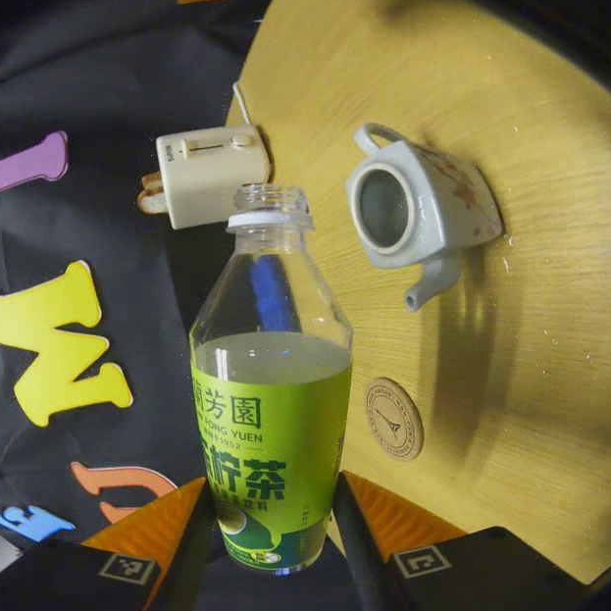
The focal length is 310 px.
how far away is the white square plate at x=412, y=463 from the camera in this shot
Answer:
There isn't a white square plate in this view.
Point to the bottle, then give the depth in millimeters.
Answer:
x=271, y=382, 92 mm
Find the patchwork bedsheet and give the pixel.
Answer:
There isn't a patchwork bedsheet in this view.
